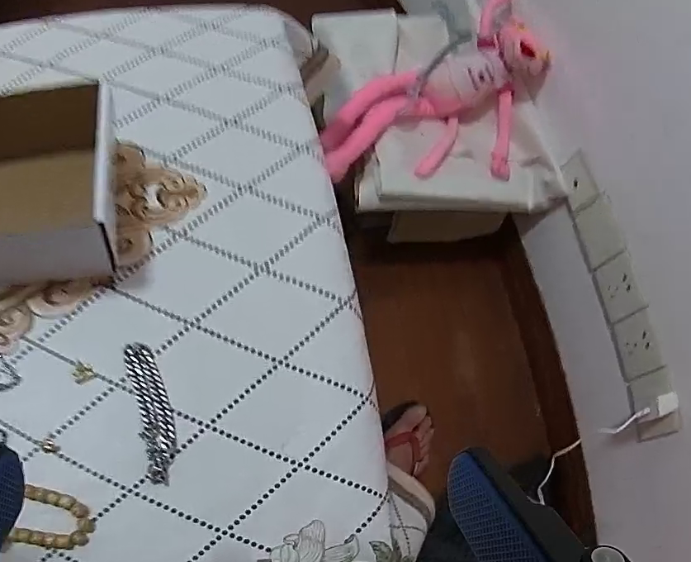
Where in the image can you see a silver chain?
(151,410)

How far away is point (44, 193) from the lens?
12.50 inches

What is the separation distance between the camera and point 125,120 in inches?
14.38

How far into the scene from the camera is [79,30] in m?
0.40

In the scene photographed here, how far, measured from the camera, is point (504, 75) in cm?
74.3

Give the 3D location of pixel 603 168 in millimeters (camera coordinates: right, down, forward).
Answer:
(388, -165, 673)

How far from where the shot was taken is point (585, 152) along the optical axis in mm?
702

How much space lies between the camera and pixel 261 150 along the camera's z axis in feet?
1.26

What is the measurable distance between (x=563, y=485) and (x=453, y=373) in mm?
289

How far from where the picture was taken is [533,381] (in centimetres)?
87.0

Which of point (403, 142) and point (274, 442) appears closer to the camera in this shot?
point (274, 442)

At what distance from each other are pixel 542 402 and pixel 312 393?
2.181 ft

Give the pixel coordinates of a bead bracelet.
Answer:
(54, 520)

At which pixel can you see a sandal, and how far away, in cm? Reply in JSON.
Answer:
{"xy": [409, 437], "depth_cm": 72.0}

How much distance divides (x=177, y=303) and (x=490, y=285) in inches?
28.26

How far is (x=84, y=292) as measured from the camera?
0.30 m

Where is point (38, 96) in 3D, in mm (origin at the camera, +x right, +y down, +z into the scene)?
(-201, -130, 283)

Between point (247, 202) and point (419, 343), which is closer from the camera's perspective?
point (247, 202)

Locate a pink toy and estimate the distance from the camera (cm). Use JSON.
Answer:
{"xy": [447, 98], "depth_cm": 79.0}

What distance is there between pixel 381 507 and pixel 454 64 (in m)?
0.70

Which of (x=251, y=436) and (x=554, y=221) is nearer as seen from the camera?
(x=251, y=436)
